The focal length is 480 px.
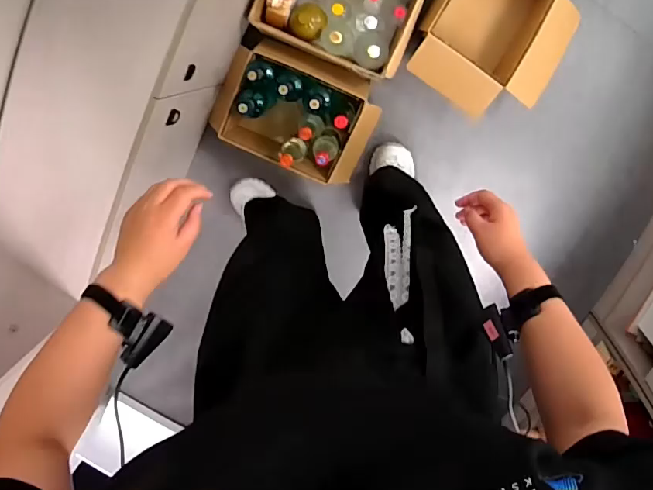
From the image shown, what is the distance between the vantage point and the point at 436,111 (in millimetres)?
1270

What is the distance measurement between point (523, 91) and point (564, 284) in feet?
2.38

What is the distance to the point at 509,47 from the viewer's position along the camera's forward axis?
47.78 inches

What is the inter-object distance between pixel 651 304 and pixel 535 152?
31.29 inches

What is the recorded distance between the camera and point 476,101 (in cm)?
120.0

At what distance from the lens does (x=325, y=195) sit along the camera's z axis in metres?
1.45

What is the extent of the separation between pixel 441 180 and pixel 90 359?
45.94 inches

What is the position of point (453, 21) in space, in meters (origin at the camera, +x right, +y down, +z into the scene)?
(0.344, -0.546, 1.090)

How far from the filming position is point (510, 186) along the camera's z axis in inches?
52.87

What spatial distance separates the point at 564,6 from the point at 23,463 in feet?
4.67

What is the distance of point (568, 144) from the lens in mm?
1327

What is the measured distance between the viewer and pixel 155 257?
49.3 centimetres

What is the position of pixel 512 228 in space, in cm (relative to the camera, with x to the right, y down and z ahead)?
(24.2, -1.4, 58.9)

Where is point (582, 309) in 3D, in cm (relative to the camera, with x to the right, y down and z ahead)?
(99.7, 27.9, 164.7)

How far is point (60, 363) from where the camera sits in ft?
1.32

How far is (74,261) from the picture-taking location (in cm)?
89.0
